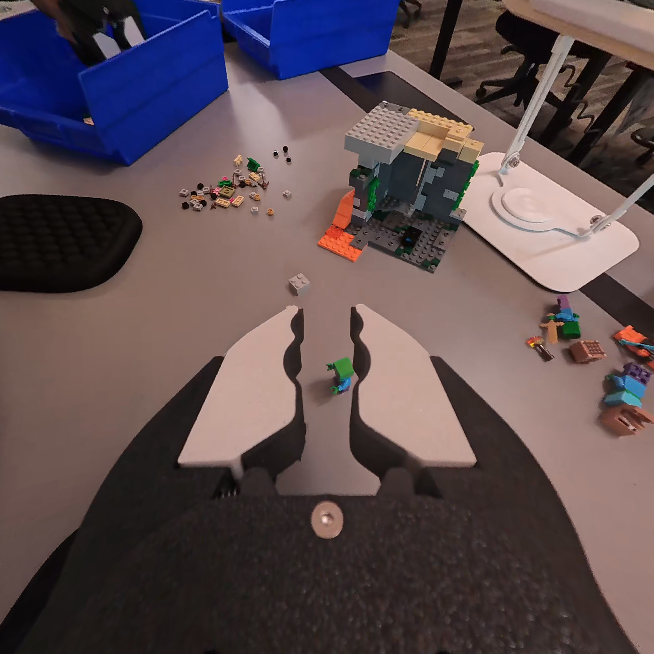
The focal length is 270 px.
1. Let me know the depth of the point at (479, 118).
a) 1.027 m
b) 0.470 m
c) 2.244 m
b
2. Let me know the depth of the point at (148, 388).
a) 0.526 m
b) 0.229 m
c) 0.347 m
b
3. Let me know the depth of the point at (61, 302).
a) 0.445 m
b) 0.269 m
b
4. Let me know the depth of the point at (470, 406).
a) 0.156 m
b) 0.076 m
b
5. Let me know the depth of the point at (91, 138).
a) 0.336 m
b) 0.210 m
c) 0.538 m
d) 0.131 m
a
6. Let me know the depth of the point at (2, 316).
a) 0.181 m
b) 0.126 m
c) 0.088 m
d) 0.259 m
d
